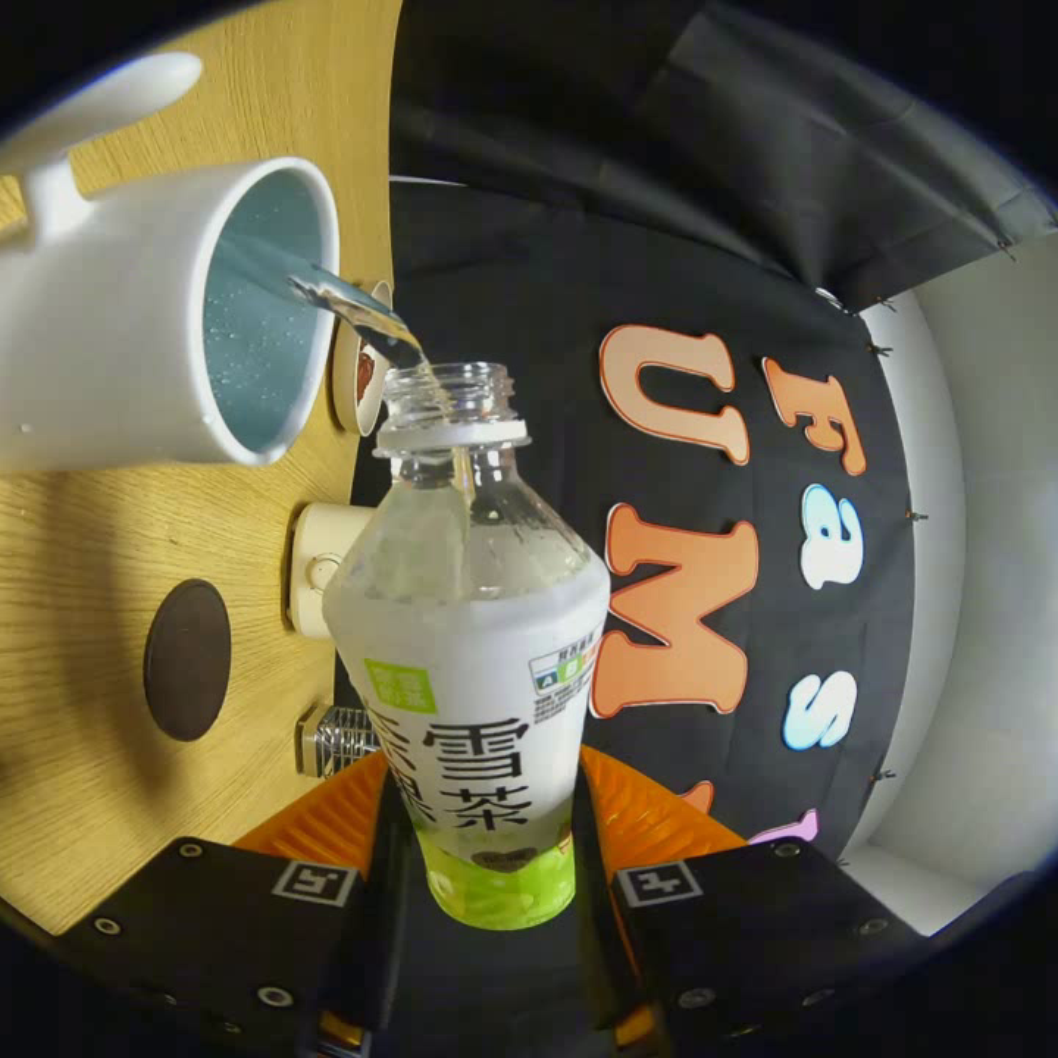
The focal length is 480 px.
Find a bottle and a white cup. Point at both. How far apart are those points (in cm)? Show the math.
Bottle: at (472, 585), depth: about 7.6 cm
White cup: at (165, 340), depth: about 4.0 cm
Difference in the image plane: about 4.8 cm
Depth difference = 7.6 - 4.0 = 3.6 cm
Straight-line distance = sqrt(difference in the image plane^2 + depth difference^2) = sqrt(4.8^2 + 3.6^2) = 6.0 cm
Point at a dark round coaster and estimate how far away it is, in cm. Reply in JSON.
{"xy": [171, 663], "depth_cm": 18.2}
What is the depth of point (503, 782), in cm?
9.0
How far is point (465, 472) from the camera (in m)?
0.084
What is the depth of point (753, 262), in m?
0.913
